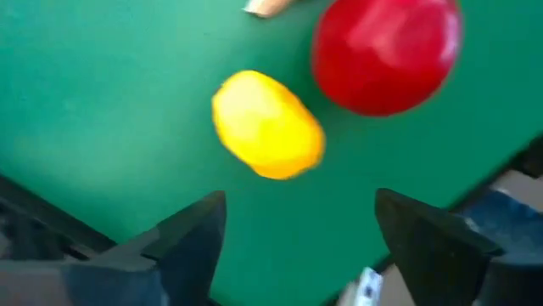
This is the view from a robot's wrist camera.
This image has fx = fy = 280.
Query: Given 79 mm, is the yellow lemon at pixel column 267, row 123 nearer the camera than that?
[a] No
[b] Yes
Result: [a]
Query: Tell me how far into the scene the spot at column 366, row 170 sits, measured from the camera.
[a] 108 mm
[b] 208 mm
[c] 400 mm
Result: [b]
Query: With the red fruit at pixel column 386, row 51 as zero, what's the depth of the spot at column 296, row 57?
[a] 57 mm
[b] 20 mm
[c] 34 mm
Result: [a]
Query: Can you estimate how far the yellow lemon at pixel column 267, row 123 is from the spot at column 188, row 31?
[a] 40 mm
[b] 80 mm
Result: [b]
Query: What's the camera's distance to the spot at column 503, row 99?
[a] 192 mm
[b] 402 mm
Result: [a]
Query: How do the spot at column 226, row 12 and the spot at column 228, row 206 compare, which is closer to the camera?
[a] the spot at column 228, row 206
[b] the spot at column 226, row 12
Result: [b]
